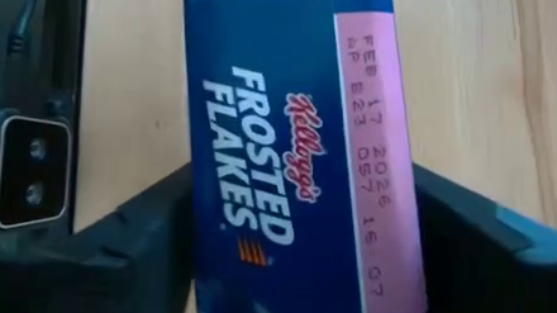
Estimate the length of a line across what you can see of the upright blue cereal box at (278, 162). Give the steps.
Real size ≈ 3.8 cm
Endpoints: (193, 169), (408, 152)
Apparent size = √((408 − 193)² + (169 − 152)²) = 216 px
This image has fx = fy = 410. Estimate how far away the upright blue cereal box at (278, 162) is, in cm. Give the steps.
Depth = focal length × real size / apparent size = 410 × 3.8 / 216 = 7.2 cm
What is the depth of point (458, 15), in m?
0.200
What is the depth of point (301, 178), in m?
0.070
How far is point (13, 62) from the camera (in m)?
0.171
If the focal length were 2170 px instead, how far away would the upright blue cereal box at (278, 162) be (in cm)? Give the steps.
Depth = focal length × real size / apparent size = 2170 × 3.8 / 216 = 38.2 cm
